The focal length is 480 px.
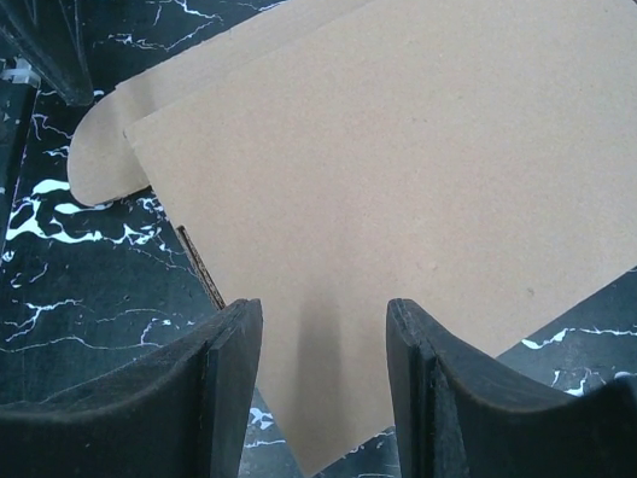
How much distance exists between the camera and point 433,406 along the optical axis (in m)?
0.088

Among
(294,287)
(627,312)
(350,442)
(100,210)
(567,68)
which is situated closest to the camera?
(350,442)

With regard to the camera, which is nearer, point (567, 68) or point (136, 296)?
point (567, 68)

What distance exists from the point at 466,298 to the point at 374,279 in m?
0.040

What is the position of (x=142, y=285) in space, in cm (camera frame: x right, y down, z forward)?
(-10.0, 2.7, 27.5)

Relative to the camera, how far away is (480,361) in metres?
0.089

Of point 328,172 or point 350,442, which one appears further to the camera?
point 328,172

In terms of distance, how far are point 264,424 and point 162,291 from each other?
3.71 inches

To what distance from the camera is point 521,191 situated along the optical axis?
21.0 cm

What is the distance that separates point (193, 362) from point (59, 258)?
22.7 centimetres

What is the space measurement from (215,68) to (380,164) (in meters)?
0.129

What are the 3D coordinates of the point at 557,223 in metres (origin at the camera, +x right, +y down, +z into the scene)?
(0.106, -0.007, 0.204)

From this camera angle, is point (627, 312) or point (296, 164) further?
point (627, 312)

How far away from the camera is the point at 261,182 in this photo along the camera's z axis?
0.221m

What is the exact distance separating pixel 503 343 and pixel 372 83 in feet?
0.444

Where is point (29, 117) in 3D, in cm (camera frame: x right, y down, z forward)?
(-18.7, -7.9, 32.0)

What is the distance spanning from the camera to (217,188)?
22.2cm

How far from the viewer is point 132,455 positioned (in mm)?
67

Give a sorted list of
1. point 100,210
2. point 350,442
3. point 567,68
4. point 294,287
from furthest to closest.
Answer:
point 100,210
point 567,68
point 294,287
point 350,442

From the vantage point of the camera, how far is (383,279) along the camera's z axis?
202 millimetres

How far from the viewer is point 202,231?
0.708 ft

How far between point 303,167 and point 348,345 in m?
0.084

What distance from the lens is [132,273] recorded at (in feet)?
0.913
